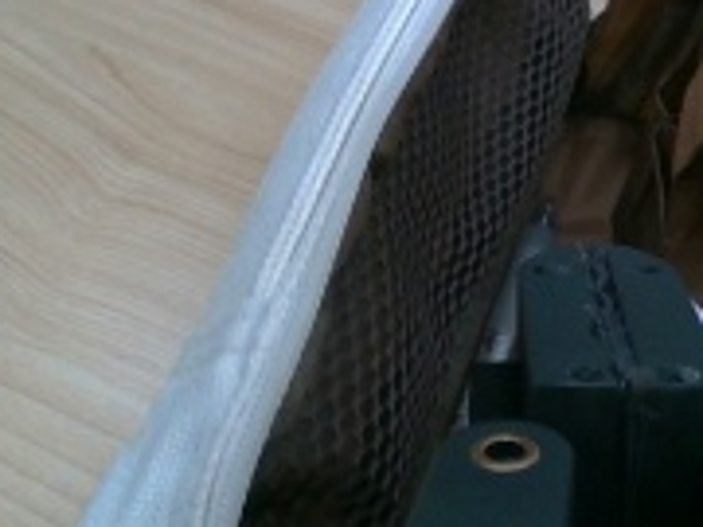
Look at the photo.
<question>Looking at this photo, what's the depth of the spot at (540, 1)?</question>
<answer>approx. 0.204 meters</answer>
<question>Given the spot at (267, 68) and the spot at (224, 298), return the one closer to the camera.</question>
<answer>the spot at (224, 298)</answer>
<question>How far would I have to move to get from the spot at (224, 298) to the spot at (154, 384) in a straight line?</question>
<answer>approx. 0.117 meters</answer>
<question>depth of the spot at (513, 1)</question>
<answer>approx. 0.196 meters</answer>
